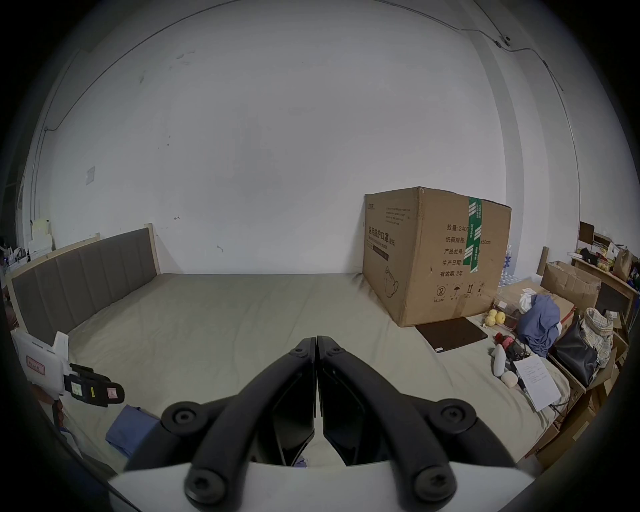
As far as I can tell, the surface at (452, 251) is 0.559 metres from the camera.
Between the surface at (450, 179) and the surface at (458, 271), the nearer to the camera turns out to be the surface at (458, 271).
The range from the camera to the surface at (197, 146) is 0.925 metres.
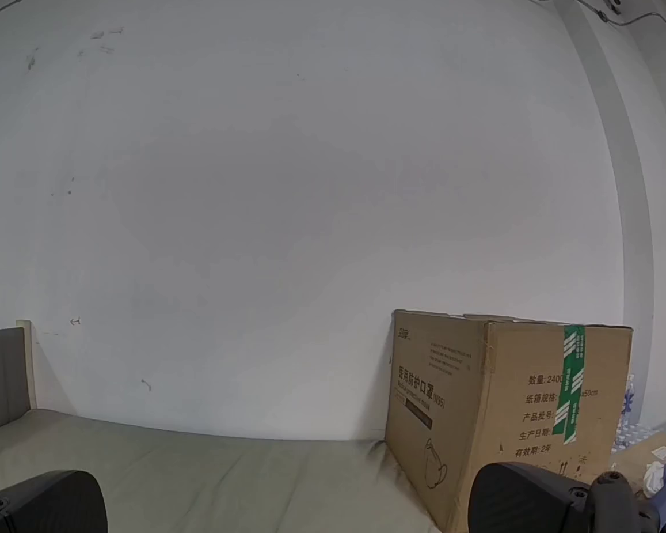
As far as I can tell, the surface at (160, 344) is 1.056 metres from the camera.
Between the surface at (16, 335) and the surface at (444, 114), the nearer to the camera turns out to be the surface at (16, 335).
The range from the camera to the surface at (101, 222) is 1.066 metres.
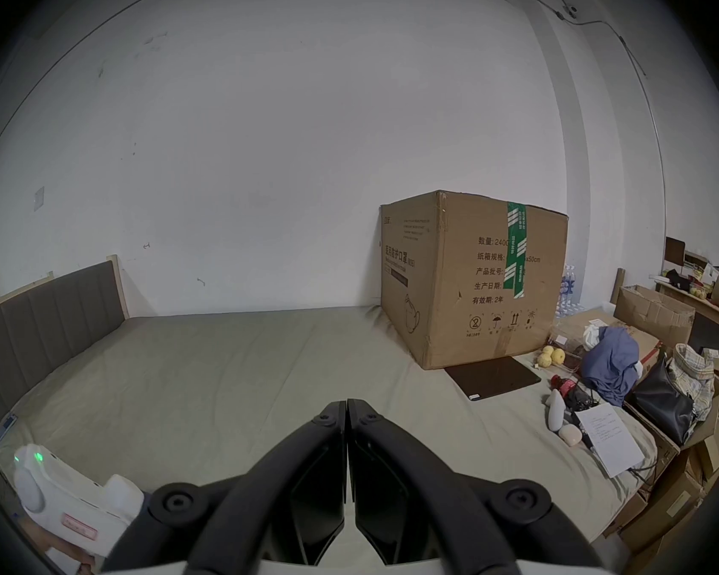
As far as I can tell, the surface at (433, 282) is 0.609 metres from the camera.
Between the surface at (272, 124) and the surface at (526, 477), the nearer to the camera turns out to be the surface at (526, 477).
The range from the camera to the surface at (492, 148) is 1.118 metres.
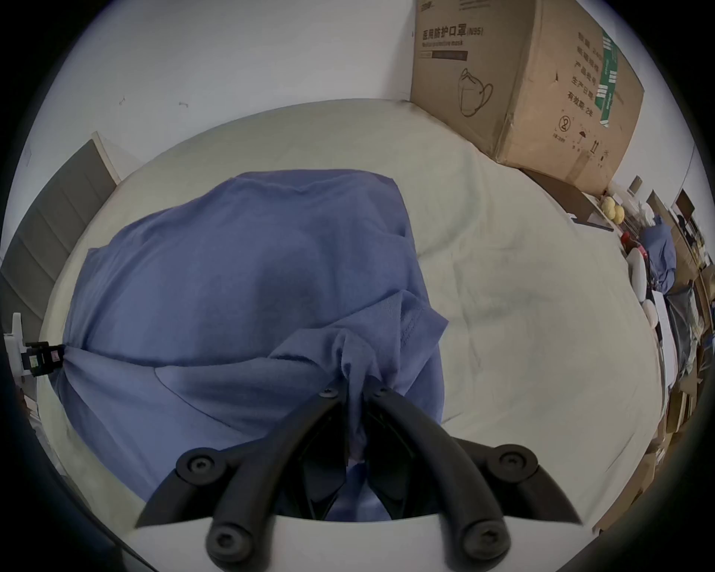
As far as I can tell, the surface at (413, 254) is 0.154 metres from the camera.
Between the surface at (229, 309) and the surface at (457, 209), the nearer to the camera turns out to be the surface at (229, 309).
The range from the camera to the surface at (509, 197) is 0.233 metres.
